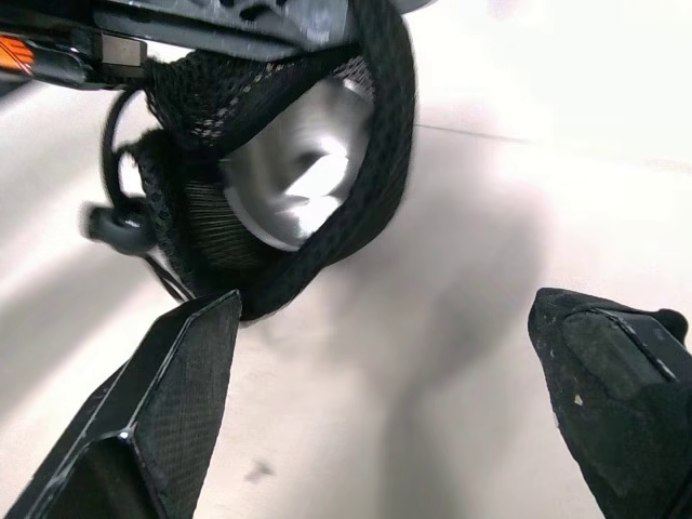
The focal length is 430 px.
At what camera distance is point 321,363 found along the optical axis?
6.73 inches

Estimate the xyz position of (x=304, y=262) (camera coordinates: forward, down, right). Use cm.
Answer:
(11.3, 0.1, -1.0)

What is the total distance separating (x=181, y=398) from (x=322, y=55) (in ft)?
0.279

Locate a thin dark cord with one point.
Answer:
(109, 155)

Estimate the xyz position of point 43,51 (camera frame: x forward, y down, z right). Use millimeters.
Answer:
(106, -53, -75)

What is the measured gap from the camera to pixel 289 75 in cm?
11.0

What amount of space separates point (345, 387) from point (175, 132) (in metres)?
0.106

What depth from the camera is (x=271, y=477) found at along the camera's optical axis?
0.140 meters

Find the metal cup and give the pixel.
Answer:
[297, 173]

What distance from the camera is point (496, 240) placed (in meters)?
0.190

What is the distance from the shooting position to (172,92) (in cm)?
11.8

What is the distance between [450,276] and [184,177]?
114mm

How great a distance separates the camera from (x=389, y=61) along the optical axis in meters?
0.094

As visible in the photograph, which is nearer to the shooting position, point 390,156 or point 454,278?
point 390,156

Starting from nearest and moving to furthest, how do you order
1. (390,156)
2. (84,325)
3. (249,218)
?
(390,156) < (249,218) < (84,325)

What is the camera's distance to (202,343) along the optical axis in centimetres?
7.8

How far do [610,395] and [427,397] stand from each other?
0.285ft

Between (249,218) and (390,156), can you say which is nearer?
(390,156)

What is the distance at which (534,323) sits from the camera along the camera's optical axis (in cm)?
9.5
